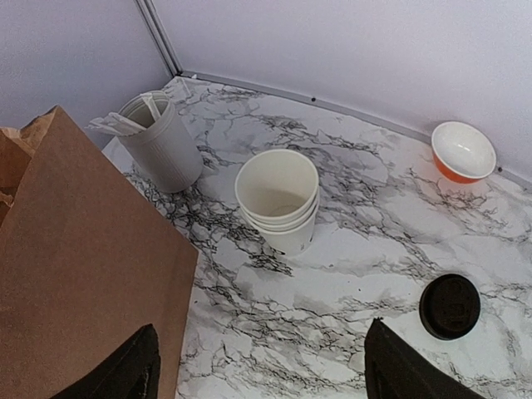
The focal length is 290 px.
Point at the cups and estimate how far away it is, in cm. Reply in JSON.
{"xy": [278, 199], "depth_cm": 38.3}
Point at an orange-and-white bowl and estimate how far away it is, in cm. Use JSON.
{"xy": [462, 151], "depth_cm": 40.2}
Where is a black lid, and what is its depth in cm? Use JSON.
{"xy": [450, 306], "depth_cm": 29.1}
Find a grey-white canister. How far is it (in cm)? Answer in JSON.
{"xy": [162, 142], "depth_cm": 41.3}
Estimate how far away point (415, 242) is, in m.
0.371
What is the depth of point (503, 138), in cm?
36.3
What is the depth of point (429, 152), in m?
0.444
